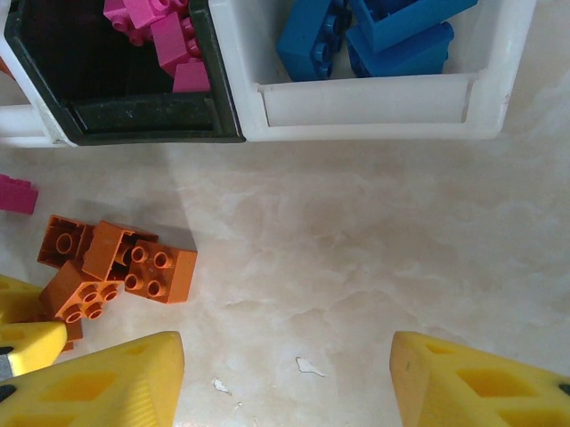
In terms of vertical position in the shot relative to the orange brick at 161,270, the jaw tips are further down.
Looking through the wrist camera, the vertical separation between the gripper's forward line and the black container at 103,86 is 5.0 cm up.
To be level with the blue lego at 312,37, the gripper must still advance 13.1 cm.
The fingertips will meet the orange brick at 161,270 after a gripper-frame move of 7.1 cm left, 4.2 cm down and 9.8 cm forward.
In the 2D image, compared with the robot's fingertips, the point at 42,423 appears lower.
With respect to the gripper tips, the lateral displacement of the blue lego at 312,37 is 1.4 cm right.
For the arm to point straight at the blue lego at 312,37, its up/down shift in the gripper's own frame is 7.8 cm up.
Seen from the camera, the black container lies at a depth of 23.1 cm.
